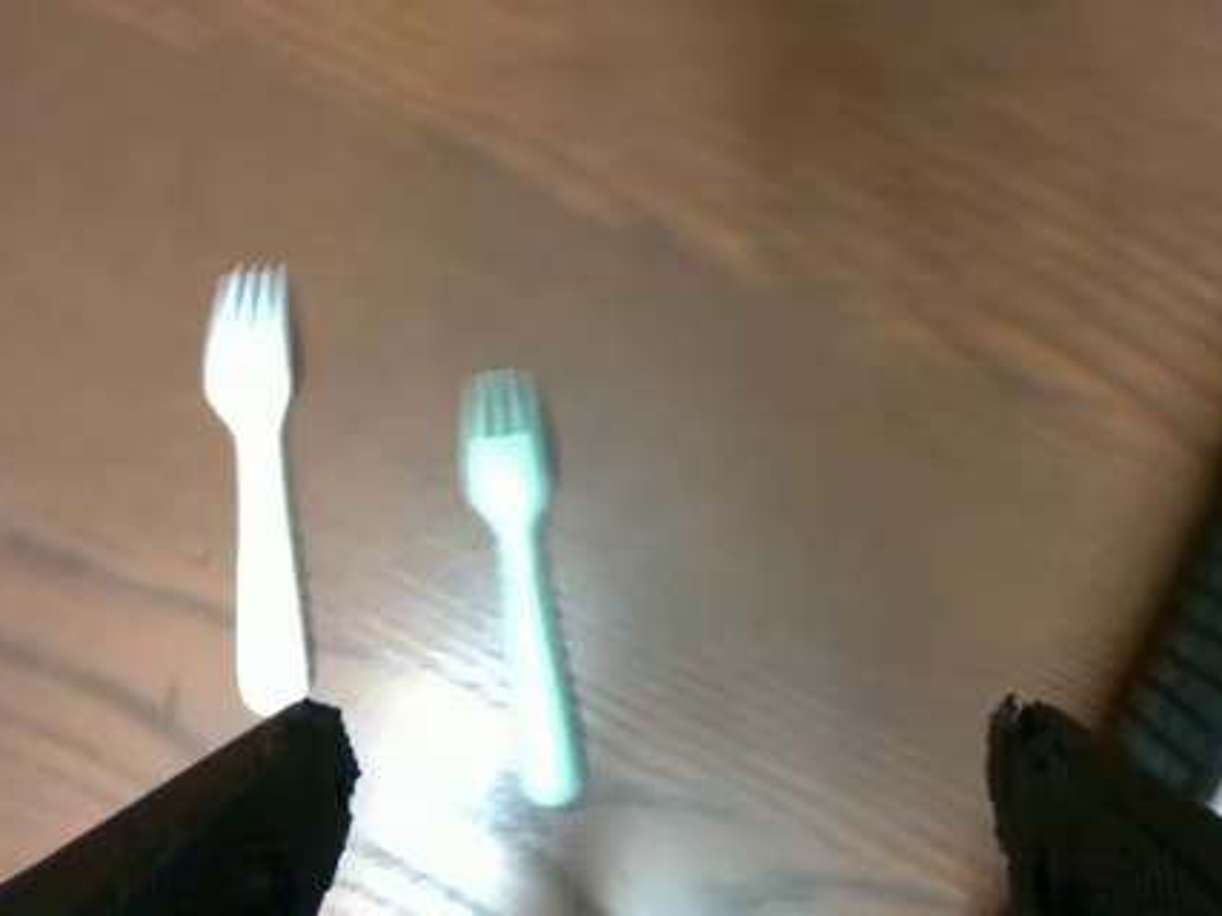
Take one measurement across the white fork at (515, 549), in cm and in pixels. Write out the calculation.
Real size ≈ 16.1 cm
Edges: (496, 372), (543, 804)
Size in pixels = √((543 - 496)² + (804 - 372)²) = 435 px
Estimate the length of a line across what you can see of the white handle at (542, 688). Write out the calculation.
Real size ≈ 10.5 cm
Edges: (526, 527), (554, 806)
Size in pixels = √((554 - 526)² + (806 - 527)²) = 280 px
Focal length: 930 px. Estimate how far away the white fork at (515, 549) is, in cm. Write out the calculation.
Depth = focal length × real size / size in pixels = 930 × 16.1 / 435 = 34.4 cm
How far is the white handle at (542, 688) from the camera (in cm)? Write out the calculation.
Depth = focal length × real size / size in pixels = 930 × 10.5 / 280 = 34.9 cm
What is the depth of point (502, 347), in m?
0.333
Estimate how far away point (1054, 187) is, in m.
0.325
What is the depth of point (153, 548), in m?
0.341
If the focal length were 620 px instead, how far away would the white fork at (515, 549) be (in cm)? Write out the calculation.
Depth = focal length × real size / size in pixels = 620 × 16.1 / 435 = 22.9 cm
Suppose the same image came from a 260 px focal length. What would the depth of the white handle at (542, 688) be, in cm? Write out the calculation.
Depth = focal length × real size / size in pixels = 260 × 10.5 / 280 = 9.8 cm
